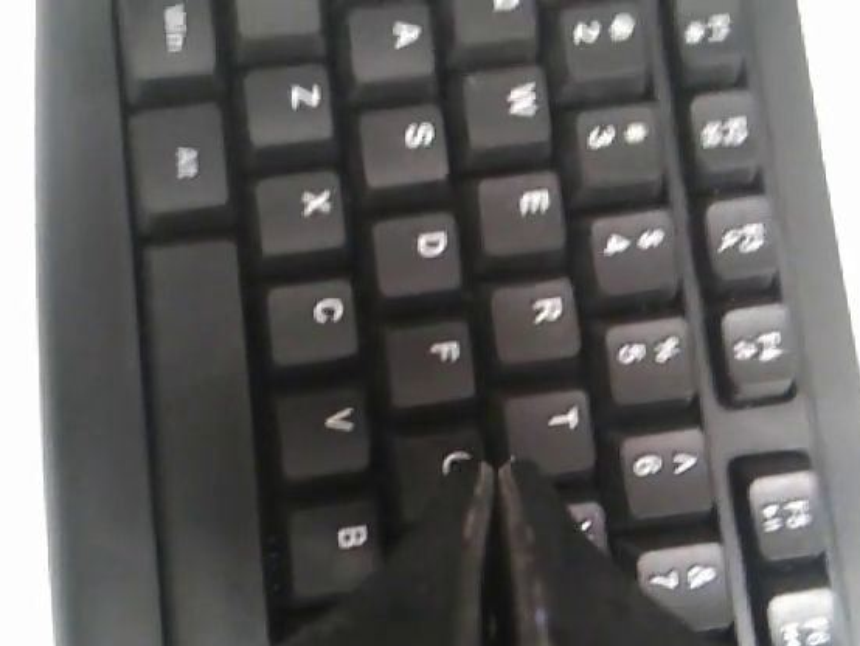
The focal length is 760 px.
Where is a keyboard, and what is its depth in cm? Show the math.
Pixel: (367, 247)
Edges: (44, 372), (857, 372)
Apparent size = 857 - 44 = 813 px
Physical size: about 14.3 cm
Distance from the camera = focal length * physical size / apparent size = 760 * 14.3 / 813 = 13.4 cm
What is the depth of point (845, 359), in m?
0.137
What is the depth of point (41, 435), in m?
0.137
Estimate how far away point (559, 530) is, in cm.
9.1
